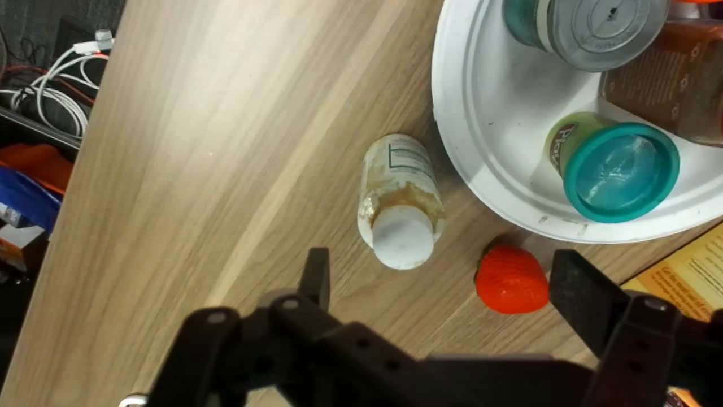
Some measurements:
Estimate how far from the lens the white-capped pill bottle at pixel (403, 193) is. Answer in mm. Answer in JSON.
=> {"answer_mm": 186}
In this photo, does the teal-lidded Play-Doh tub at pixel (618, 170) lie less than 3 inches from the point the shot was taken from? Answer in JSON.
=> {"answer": false}
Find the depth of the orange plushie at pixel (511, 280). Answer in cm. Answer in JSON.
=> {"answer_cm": 25.2}
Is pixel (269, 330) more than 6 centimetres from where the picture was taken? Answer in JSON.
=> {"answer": true}
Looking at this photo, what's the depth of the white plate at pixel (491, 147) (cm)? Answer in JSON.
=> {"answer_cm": 24.4}
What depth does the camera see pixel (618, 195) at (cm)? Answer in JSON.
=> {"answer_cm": 21.1}
